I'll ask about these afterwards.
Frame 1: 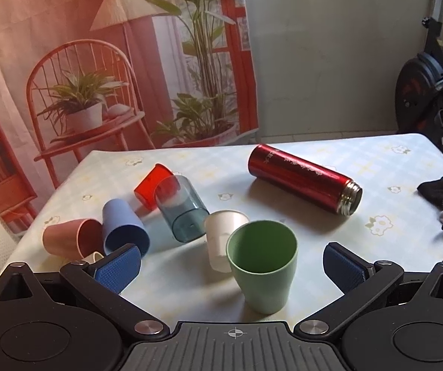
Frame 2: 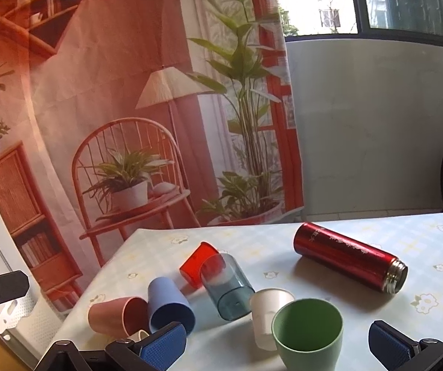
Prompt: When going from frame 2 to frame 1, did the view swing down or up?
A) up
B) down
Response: B

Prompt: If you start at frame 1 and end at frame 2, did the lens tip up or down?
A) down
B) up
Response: B

